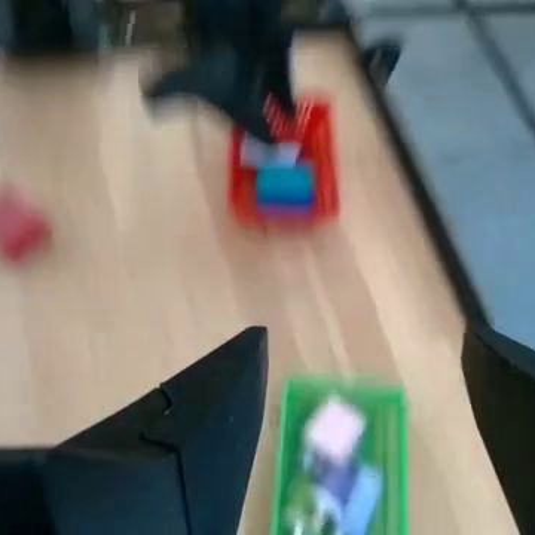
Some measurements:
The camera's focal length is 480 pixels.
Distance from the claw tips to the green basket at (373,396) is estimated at 340 millimetres.
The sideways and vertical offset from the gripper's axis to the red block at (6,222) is 300 millimetres left and 61 millimetres down.
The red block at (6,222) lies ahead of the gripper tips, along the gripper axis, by 322 millimetres.
